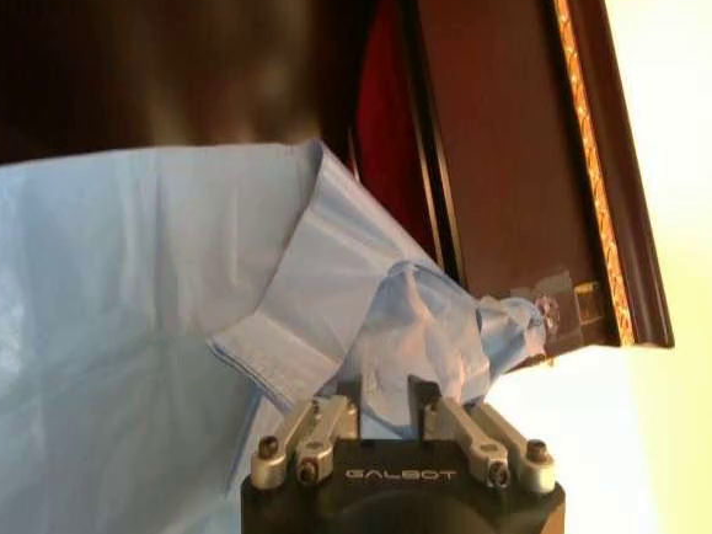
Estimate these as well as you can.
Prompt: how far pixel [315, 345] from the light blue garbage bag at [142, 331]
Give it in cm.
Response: about 12.7 centimeters

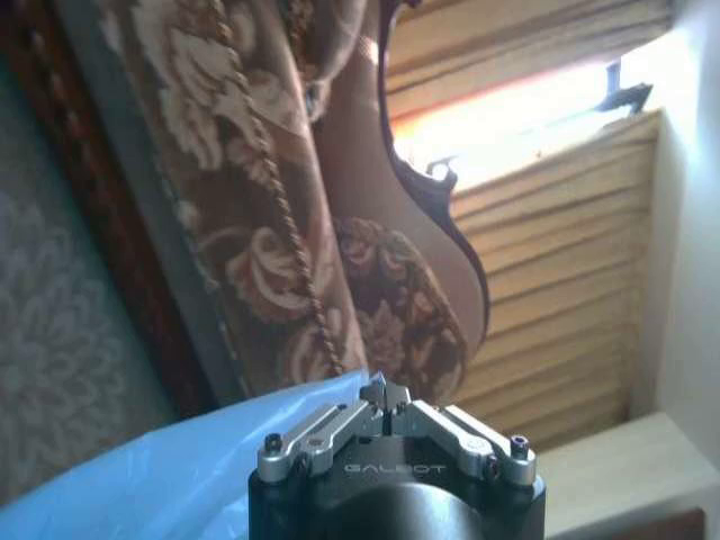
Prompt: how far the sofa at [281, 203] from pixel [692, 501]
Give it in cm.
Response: about 292.4 centimeters

